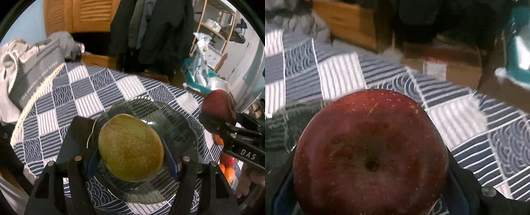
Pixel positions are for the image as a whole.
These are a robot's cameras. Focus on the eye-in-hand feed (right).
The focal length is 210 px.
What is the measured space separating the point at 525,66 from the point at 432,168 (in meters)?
0.48

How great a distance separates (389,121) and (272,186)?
0.06 m

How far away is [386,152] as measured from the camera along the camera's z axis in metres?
0.08

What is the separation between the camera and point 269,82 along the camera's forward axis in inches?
14.02

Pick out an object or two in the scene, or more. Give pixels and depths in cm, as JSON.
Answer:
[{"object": "red apple", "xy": [370, 164], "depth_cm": 7.6}]

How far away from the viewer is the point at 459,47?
27.95 inches

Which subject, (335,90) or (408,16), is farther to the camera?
(408,16)

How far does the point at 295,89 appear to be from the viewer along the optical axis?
34.7 cm

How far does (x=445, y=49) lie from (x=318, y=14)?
0.57m

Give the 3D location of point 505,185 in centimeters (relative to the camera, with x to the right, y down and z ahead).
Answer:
(14.6, 10.5, 24.5)

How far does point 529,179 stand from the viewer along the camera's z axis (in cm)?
25.0

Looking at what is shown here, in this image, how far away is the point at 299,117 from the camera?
1.042 ft

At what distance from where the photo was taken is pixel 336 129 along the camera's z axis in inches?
3.05

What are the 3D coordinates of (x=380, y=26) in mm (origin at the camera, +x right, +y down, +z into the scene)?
(-62, -314, 790)

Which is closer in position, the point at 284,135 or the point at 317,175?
the point at 317,175

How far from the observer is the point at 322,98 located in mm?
333

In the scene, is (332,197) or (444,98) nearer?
(332,197)

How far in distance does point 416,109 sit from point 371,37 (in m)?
0.79
